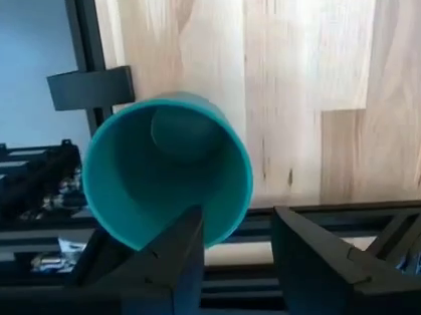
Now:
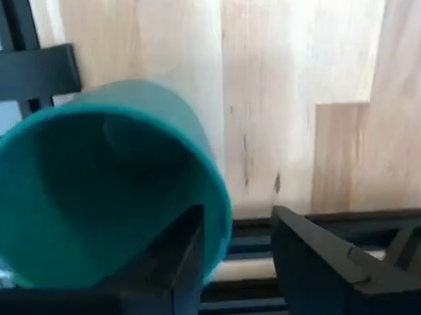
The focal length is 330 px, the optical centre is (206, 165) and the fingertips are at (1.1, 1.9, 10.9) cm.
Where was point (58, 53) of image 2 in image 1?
[119, 72]
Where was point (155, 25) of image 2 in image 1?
[193, 52]
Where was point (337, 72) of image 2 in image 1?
[337, 84]
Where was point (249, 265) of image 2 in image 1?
[265, 249]
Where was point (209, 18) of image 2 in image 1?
[235, 45]
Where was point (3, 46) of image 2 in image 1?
[79, 68]
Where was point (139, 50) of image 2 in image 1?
[181, 70]
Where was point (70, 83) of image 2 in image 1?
[127, 95]
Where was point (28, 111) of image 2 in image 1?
[93, 119]
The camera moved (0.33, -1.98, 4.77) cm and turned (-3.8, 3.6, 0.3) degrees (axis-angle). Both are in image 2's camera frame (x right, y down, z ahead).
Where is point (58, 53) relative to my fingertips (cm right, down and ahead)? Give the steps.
Match in image 1: (119, 72)
Lens distortion: small
With the camera's turn undone = (119, 72) rotated by (3.8, -3.6, -0.3) degrees = (94, 46)
Shift in x = 94 - 58 = 36 px
Pixels from centre = 94 - 206 = -112 px
Depth = (focal length × move right - pixels from centre × move ahead) / shift = (330 × 0.33 - (-112) × 4.77) / 36 = (108.9 - (-534.24)) / 36 = 643.14 / 36 = 17.9 cm
Right of the camera = (x - centre x) × depth / focal length = (58 - 206) × 17.9 / 330 = -8.0 cm
Down from the camera = (y - centre y) × depth / focal length = (53 - 165) × 17.9 / 330 = -6.1 cm
Offset = (right, down, depth) - fingertips = (-8.0, -6.1, 17.9) - (1.1, 1.9, 10.9) = (-9.1, -8.0, 7.0) cm
If I closed now, would that point be between the fingertips? no
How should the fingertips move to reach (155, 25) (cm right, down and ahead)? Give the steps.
Match in image 1: (193, 52)
Lens distortion: small
With the camera's turn undone = (193, 52) rotated by (3.8, -3.6, -0.3) degrees = (171, 26)
Shift in x = 171 - 155 = 16 px
Pixels from centre = 171 - 206 = -35 px
Depth = (focal length × move right - pixels from centre × move ahead) / shift = (330 × 0.33 - (-35) × 4.77) / 16 = (108.9 - (-166.95)) / 16 = 275.85 / 16 = 17.2 cm
Right of the camera = (x - centre x) × depth / focal length = (155 - 206) × 17.2 / 330 = -2.7 cm
Down from the camera = (y - centre y) × depth / focal length = (25 - 165) × 17.2 / 330 = -7.3 cm
Offset = (right, down, depth) - fingertips = (-2.7, -7.3, 17.2) - (1.1, 1.9, 10.9) = (-3.8, -9.2, 6.3) cm
If I closed now, would that point be between the fingertips? no
